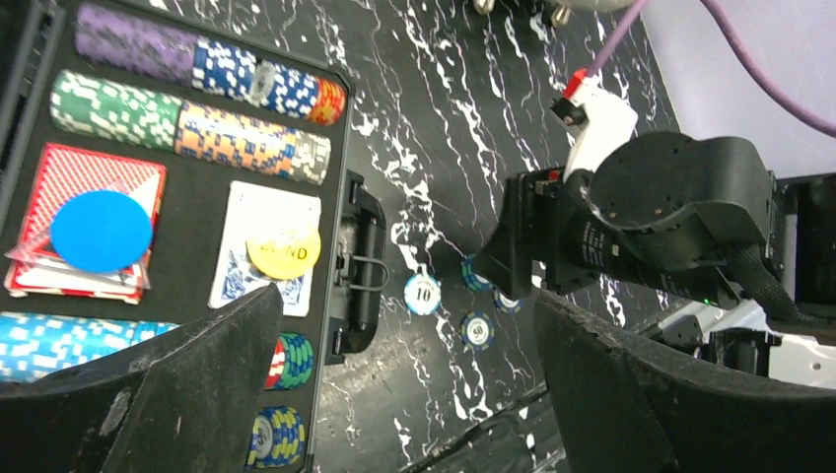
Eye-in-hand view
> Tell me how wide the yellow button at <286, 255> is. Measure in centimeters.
3.1 cm
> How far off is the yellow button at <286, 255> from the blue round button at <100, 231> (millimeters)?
109 mm
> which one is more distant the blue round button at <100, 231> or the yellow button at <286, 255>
the yellow button
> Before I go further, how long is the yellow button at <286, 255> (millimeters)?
45 mm
